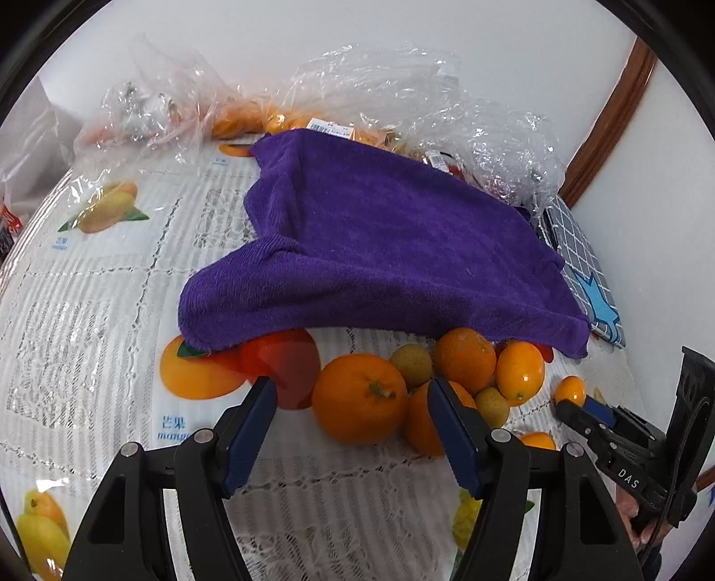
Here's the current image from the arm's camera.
If someone behind the camera can't find the small orange at pixel x=519, y=366, should I say check to the left or right of the large orange at pixel x=361, y=392?
right
Which would a vertical shutter slit moving right-to-left across the frame expose last, the large orange at pixel x=361, y=392 or the small orange at pixel x=519, y=366?
the large orange
